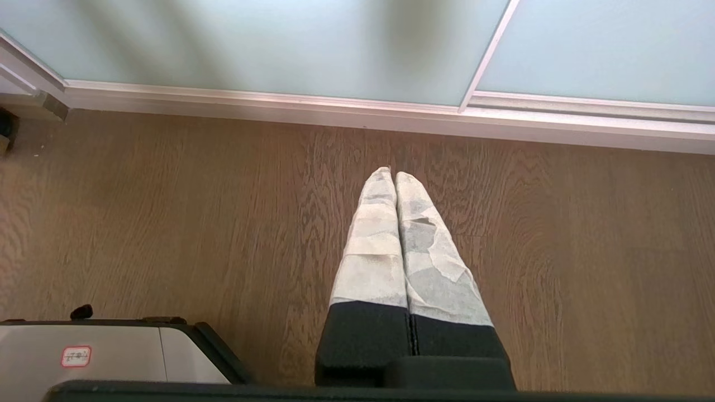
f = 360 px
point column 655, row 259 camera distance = 72.0 cm
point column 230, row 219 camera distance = 71.5 cm
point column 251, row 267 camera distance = 68.8 cm
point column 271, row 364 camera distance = 63.9 cm
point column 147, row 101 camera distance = 74.5 cm
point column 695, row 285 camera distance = 71.2 cm
